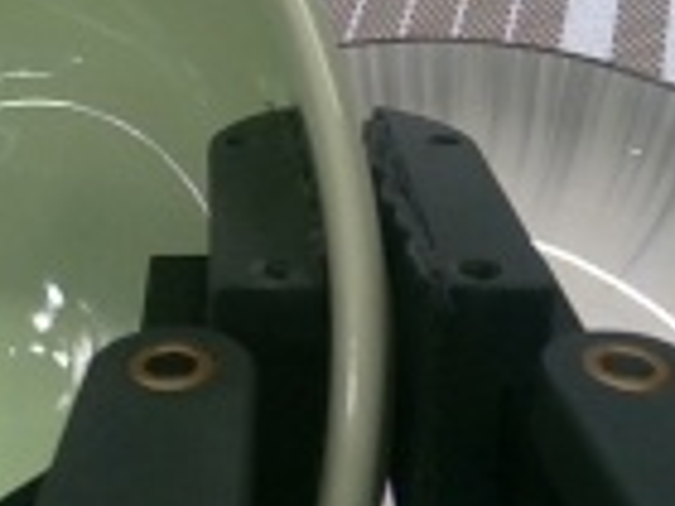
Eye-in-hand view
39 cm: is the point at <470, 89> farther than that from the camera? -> nope
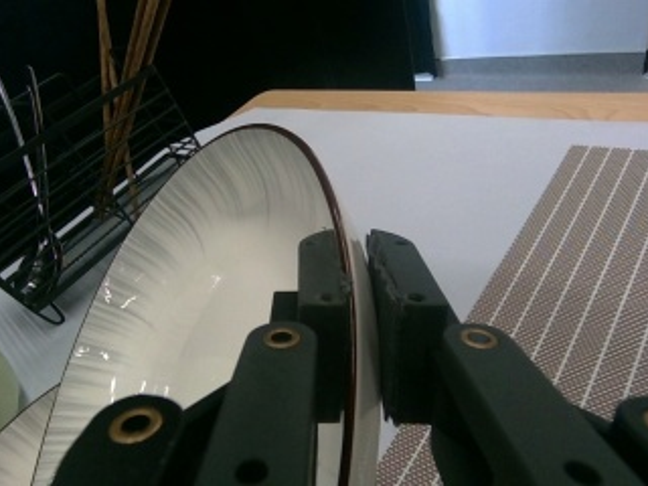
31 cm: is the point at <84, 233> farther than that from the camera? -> yep
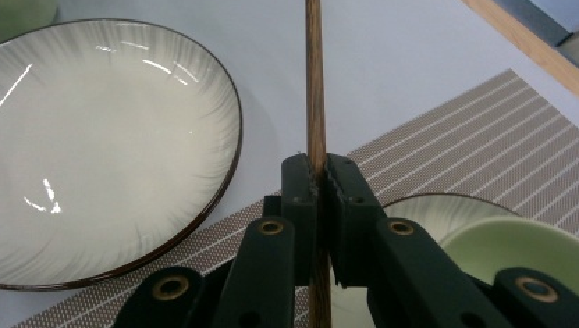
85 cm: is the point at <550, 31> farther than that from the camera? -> yep
